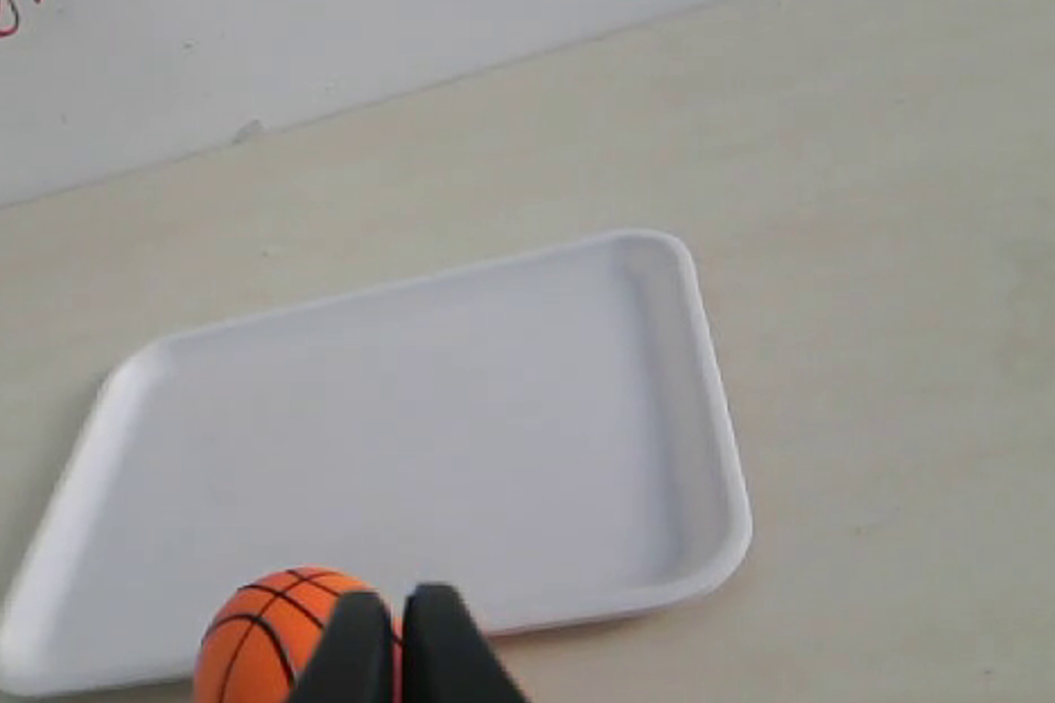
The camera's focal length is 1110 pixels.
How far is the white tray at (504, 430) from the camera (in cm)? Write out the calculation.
Real size ≈ 26.5 cm
Edge pixels: (26, 561), (723, 400)
Size in the image = sqrt((723 - 26)^2 + (561 - 400)^2) = 715 px
Depth = focal length * real size / size in the image = 1110 * 26.5 / 715 = 41.1 cm
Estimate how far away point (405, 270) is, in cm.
51.5
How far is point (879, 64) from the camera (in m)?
0.515
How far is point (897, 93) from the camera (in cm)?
49.2
